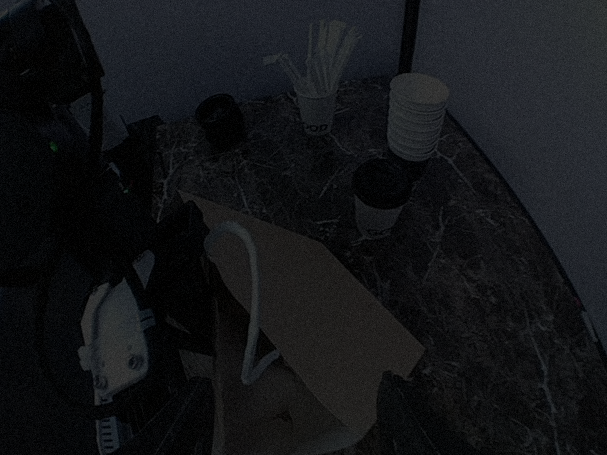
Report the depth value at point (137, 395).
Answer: 11.2 cm
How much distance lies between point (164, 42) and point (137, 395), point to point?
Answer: 77.6 cm
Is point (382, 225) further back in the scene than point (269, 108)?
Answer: No
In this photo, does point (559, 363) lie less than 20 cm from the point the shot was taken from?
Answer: No
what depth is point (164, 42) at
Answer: 64.3 cm
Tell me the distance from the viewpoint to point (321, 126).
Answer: 66.6 cm
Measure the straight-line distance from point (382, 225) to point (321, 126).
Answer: 28.6 cm
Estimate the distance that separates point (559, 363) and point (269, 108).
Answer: 80.6 cm
